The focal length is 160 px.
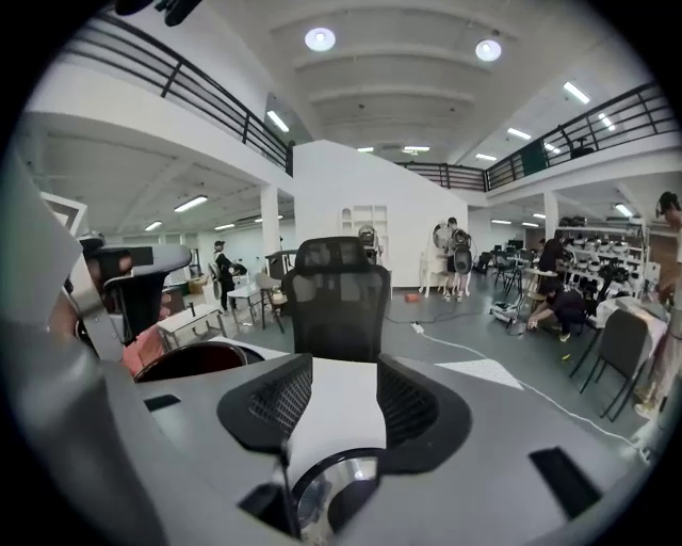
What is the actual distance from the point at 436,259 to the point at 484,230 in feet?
12.835

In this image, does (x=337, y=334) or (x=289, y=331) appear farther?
(x=289, y=331)

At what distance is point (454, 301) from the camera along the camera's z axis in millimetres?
2729

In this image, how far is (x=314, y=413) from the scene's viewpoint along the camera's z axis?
0.959 feet

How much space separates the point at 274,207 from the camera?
2858mm

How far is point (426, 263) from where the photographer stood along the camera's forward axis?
3.074m

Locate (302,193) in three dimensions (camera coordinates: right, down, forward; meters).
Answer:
(-1.022, -1.909, 3.477)

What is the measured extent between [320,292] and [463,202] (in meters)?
3.873

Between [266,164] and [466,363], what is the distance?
360.5cm

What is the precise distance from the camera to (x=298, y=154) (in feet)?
10.815

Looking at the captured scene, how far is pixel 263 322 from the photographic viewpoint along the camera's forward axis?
2079 mm

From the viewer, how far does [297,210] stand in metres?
3.584

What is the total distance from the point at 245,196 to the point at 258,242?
2813 mm

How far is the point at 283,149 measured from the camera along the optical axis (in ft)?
10.909

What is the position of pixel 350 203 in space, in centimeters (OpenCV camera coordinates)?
(9.4, -153.5, 327.5)

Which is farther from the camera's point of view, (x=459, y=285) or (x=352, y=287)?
(x=459, y=285)

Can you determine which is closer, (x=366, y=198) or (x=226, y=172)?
(x=226, y=172)
